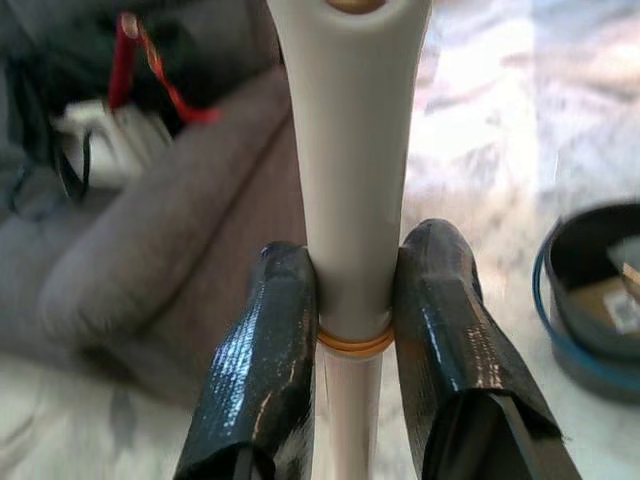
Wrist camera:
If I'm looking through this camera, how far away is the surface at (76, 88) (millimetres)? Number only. 846
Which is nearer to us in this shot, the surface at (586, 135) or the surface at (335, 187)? surface at (335, 187)
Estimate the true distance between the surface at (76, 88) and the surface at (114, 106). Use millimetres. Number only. 121
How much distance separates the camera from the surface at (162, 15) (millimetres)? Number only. 871
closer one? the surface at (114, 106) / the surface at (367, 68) surface at (367, 68)
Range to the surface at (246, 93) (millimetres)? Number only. 906
